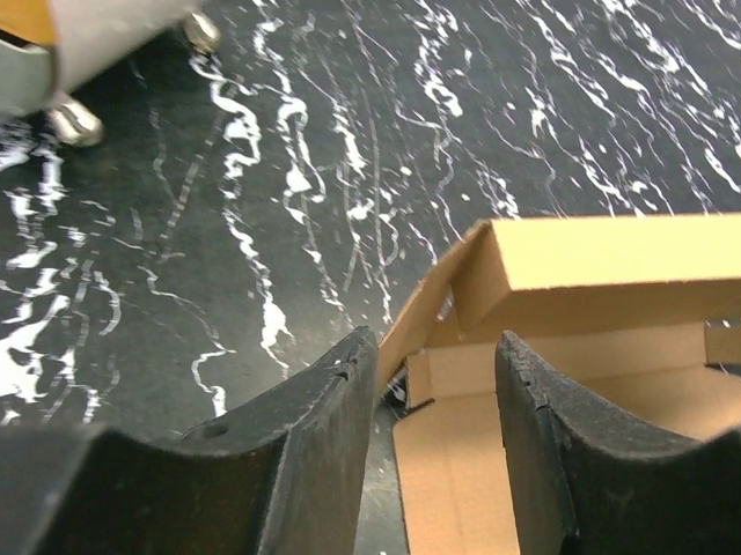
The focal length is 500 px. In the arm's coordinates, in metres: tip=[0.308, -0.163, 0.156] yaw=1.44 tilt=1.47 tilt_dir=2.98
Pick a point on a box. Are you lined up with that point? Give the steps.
Box: pixel (555, 283)
Where the gripper would land if lowered vertically: (371, 461)
Gap right in the picture ≈ 0.043 m
Gap up in the picture ≈ 0.029 m
Picture right, in the arm's axes = (cos(yaw), sin(yaw)) = (cos(1.44), sin(1.44)) = (0.130, 0.991)
Picture up, in the arm's axes = (-sin(yaw), cos(yaw)) = (-0.991, 0.130)
Move = gap right * picture right + gap up * picture up = 0.043 * (0.130, 0.991) + 0.029 * (-0.991, 0.130) = (-0.023, 0.046) m
Target = tip + move = (0.308, -0.163) + (-0.023, 0.046) = (0.285, -0.117) m
Length of the move = sqrt((-0.023)^2 + 0.046^2) = 0.051 m
Lined up (within 0.02 m)? 0.051 >= 0.02, so no
